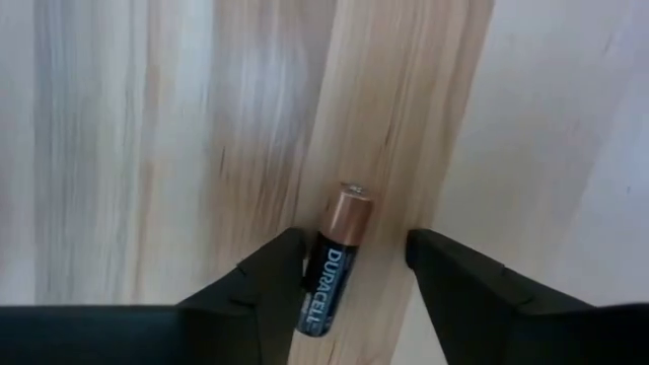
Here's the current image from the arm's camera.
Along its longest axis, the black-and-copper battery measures 4.5 cm.
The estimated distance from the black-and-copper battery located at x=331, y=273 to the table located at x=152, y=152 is 5.9 cm.
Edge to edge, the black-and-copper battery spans 1.2 cm.
